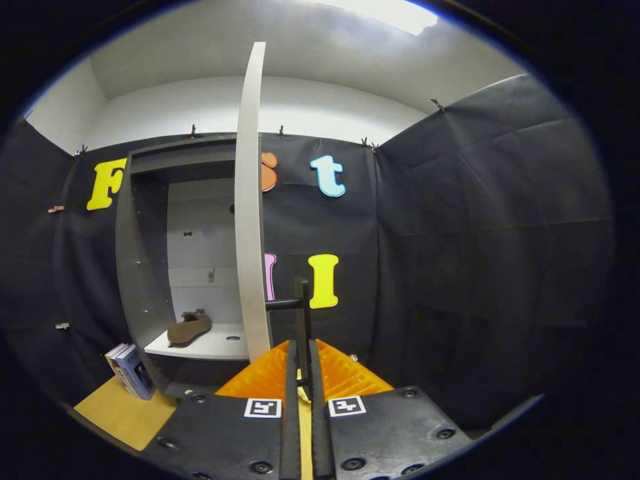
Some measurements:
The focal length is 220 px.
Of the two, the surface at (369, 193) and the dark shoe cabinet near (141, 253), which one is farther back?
surface at (369, 193)
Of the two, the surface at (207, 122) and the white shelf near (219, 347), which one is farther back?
surface at (207, 122)
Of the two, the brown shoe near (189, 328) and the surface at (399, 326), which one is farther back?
surface at (399, 326)
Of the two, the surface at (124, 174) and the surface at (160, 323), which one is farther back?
surface at (160, 323)
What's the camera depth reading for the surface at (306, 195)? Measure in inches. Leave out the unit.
45.2
